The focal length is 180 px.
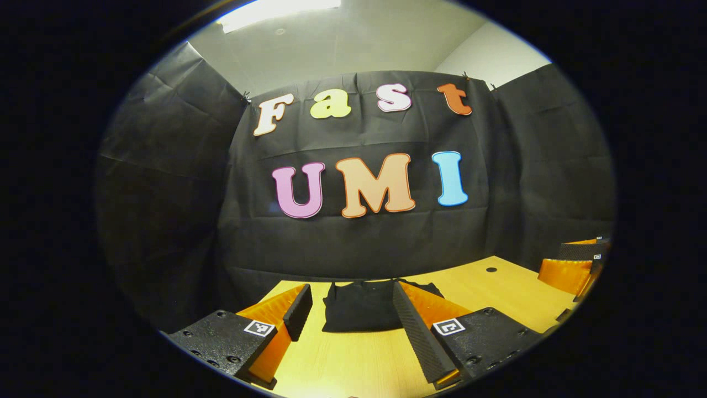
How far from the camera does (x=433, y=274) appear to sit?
0.630 meters

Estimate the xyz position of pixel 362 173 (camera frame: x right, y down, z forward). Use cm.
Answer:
(3.8, -13.6, 77.2)

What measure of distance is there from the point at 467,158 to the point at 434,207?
312 millimetres

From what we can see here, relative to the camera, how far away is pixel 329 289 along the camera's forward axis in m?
0.571

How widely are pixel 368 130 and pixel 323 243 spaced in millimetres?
657

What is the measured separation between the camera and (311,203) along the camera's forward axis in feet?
2.610

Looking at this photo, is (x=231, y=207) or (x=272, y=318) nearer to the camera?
(x=272, y=318)

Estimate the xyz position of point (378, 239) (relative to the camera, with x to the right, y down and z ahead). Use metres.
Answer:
(0.110, 0.198, 0.762)

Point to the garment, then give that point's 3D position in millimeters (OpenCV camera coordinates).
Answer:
(359, 312), at (16, 363, 406)

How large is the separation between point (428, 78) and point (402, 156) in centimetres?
63.5

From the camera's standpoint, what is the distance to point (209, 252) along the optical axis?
636 mm

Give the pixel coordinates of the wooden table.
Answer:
(353, 365)

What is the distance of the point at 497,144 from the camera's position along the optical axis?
0.598 metres

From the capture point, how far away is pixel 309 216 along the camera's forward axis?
79.5 centimetres

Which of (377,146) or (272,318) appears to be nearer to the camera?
(272,318)

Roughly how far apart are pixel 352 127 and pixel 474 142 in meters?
0.621

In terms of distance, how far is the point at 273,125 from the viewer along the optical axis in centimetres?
84.7

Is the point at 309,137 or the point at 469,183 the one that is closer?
the point at 469,183

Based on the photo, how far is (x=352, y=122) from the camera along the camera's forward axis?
80.9 cm
